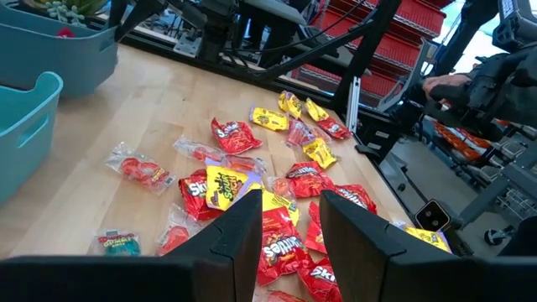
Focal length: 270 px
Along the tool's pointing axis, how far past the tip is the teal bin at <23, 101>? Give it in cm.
About 16.6 cm, forward only.
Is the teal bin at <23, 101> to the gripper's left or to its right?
Confirmed: left.
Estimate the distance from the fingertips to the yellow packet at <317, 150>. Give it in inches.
Approximately 14.8 in.
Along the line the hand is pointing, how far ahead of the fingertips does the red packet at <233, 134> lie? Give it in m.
0.316 m forward.
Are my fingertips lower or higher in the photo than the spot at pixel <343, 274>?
The fingertips are higher in the photo.
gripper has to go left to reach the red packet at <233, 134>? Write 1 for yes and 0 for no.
1
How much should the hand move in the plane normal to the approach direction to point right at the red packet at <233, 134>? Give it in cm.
Go 7.0 cm left and 6.2 cm down.
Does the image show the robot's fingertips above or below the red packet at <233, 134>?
In the image, the robot's fingertips are below the red packet at <233, 134>.
